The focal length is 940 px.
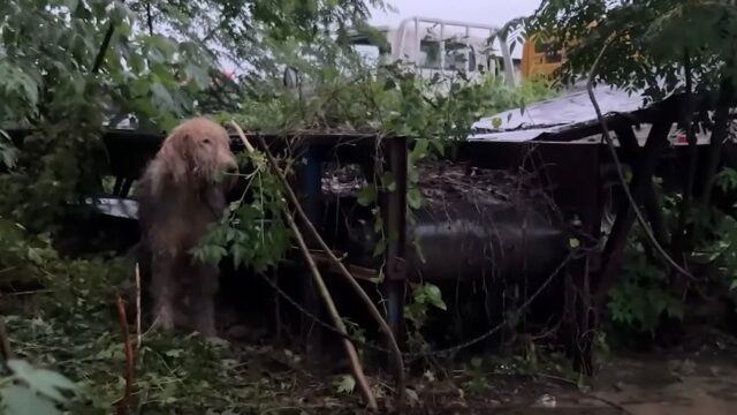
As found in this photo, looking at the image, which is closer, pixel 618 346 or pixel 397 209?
pixel 397 209

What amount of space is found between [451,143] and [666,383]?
2059mm

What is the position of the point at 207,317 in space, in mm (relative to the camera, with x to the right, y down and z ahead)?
(-981, 671, 5770)

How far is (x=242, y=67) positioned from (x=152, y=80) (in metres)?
3.30

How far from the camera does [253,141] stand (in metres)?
5.62

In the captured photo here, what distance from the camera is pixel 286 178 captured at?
497 centimetres

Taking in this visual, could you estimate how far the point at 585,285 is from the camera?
5629 millimetres

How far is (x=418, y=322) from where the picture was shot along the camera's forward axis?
5.10 m

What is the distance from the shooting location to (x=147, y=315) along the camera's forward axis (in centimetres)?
587

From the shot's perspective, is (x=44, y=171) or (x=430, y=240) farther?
(x=44, y=171)

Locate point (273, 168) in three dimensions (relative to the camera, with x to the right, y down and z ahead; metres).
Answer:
(-0.48, -0.20, 4.80)

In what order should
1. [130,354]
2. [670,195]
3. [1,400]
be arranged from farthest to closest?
[670,195]
[130,354]
[1,400]

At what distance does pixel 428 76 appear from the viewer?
571 centimetres

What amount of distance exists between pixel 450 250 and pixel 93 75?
2742 millimetres

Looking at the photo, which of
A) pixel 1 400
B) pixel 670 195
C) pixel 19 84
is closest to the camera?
pixel 1 400

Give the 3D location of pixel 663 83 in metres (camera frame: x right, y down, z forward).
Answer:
(2.07, -0.87, 6.62)

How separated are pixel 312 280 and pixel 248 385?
0.69 m

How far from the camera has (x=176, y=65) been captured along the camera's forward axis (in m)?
6.24

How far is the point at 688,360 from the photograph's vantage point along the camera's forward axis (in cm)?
640

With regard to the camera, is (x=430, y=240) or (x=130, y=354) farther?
(x=430, y=240)

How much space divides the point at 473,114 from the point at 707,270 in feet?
8.02

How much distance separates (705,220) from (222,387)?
12.0 feet

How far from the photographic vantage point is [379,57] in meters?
6.79
